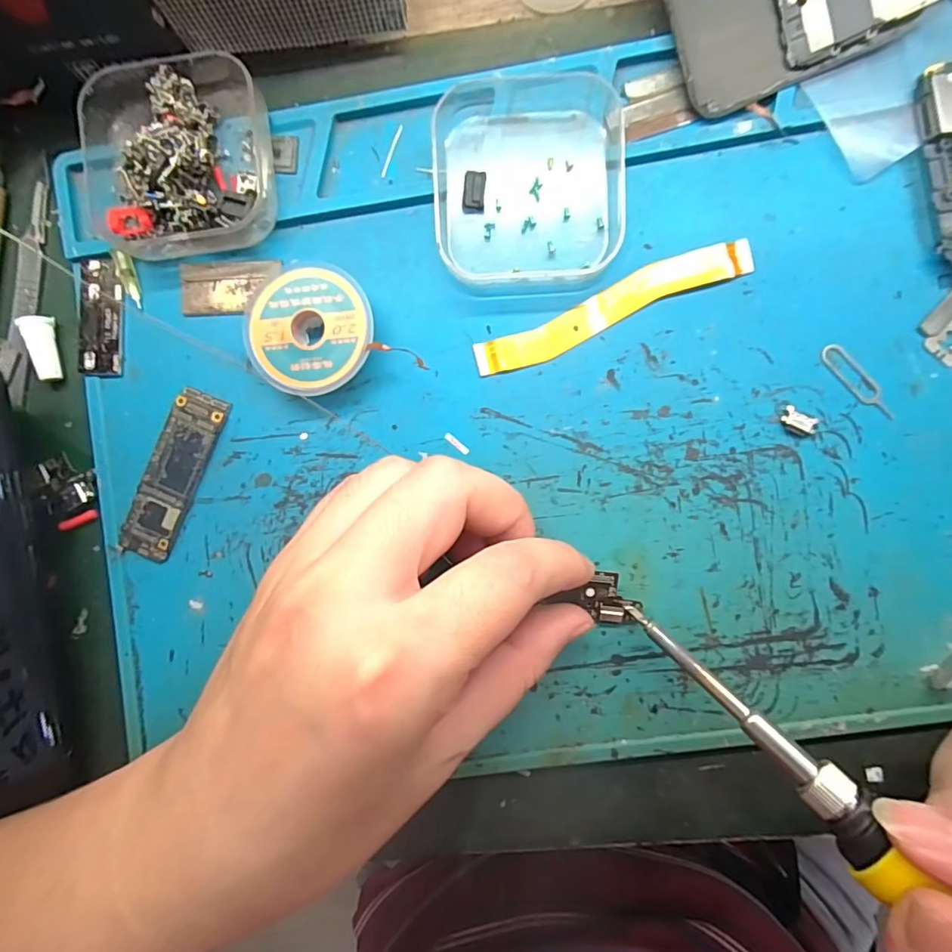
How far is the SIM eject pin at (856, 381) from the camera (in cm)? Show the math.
Edges: (823, 347), (892, 418)
Real span: about 3.4 cm
Apparent span = sqrt((892 - 823)^2 + (418 - 347)^2) = 99 px
Focal length: about 500 px
Depth = focal length * real span / apparent span = 500 * 3.4 / 99 = 17.2 cm
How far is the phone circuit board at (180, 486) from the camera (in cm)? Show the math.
Edges: (206, 394), (139, 557)
Real span: about 6.5 cm
Apparent span = sqrt((206 - 139)^2 + (557 - 394)^2) = 176 px
Depth = focal length * real span / apparent span = 500 * 6.5 / 176 = 18.5 cm
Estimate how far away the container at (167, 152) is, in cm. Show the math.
Edges: (178, 55), (176, 260)
Real span: about 7.2 cm
Apparent span = sqrt((178 - 176)^2 + (260 - 55)^2) = 205 px
Depth = focal length * real span / apparent span = 500 * 7.2 / 205 = 17.6 cm
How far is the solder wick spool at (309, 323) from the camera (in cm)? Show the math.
Edges: (310, 265), (310, 397)
Real span: about 4.7 cm
Apparent span = 397 - 265 = 132 px
Depth = focal length * real span / apparent span = 500 * 4.7 / 132 = 17.8 cm
